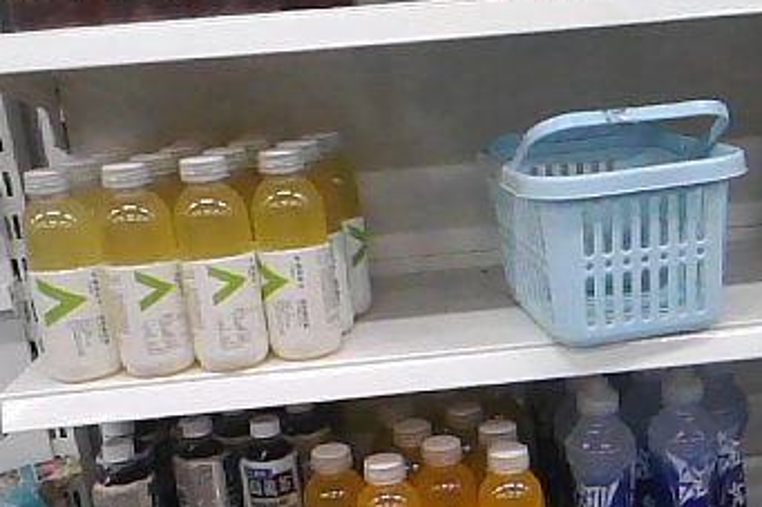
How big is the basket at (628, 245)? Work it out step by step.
Actual size ≈ 19.4 cm
Edge pixels: (607, 110), (642, 335)
Apparent size = √((642 − 607)² + (335 − 110)²) = 228 px
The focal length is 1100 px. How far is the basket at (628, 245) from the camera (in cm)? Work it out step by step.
Distance = focal length × actual size / apparent size = 1100 × 19.4 / 228 = 93.6 cm
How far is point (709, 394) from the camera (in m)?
1.179
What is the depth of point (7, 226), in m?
1.235
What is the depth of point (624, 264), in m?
0.936
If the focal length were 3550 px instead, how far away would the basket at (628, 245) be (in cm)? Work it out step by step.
Distance = focal length × actual size / apparent size = 3550 × 19.4 / 228 = 302.1 cm
